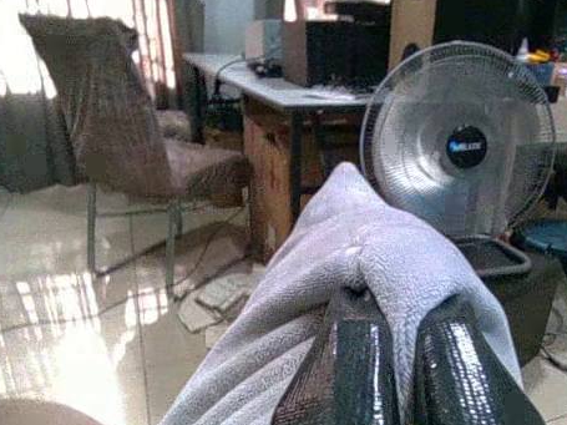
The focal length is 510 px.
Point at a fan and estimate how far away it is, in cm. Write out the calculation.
Location: (460, 132)
Endpoints: (362, 132), (549, 175)
Apparent span = sqrt((549 - 362)^2 + (175 - 132)^2) = 192 px
True span ≈ 41.2 cm
Distance = focal length * true span / apparent span = 510 * 41.2 / 192 = 109.4 cm
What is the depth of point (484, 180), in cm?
107.5
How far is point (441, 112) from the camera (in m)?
1.051
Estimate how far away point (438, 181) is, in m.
1.066
